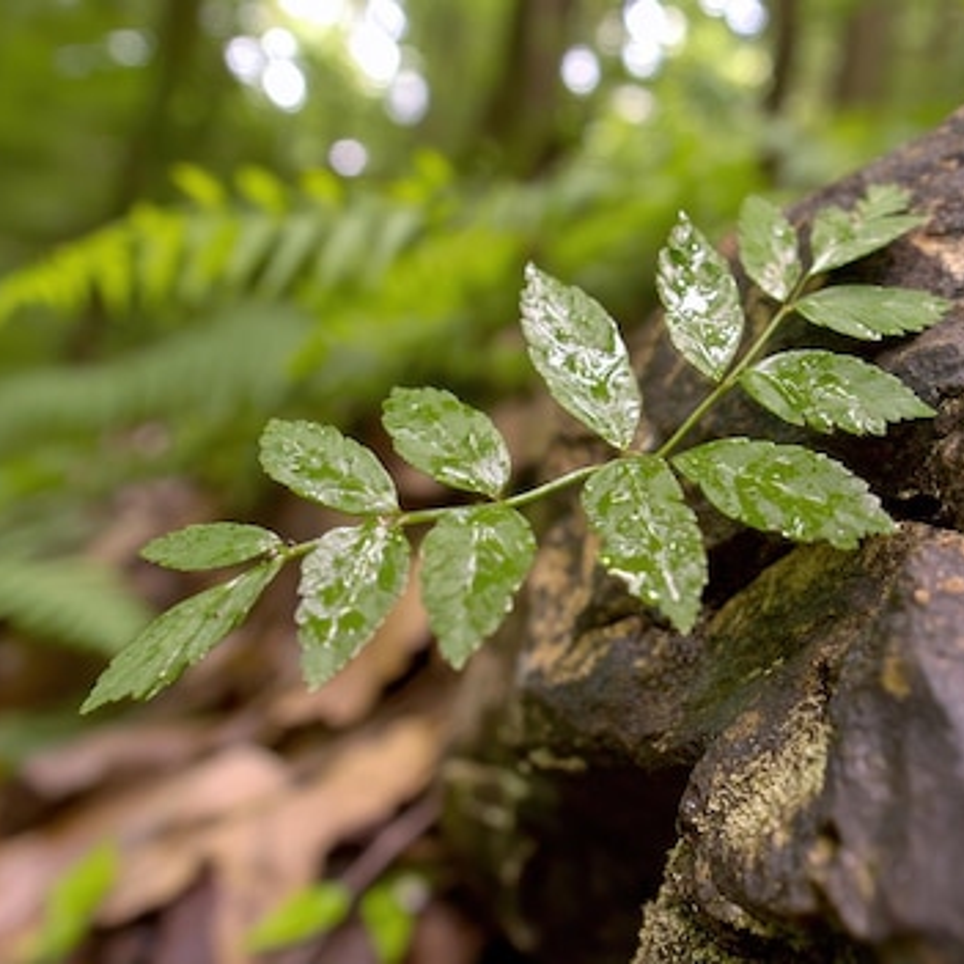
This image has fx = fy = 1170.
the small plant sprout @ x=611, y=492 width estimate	3 inches
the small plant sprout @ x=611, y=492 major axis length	8 inches
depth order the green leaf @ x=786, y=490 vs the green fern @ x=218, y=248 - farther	The green fern
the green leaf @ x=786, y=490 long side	2 inches
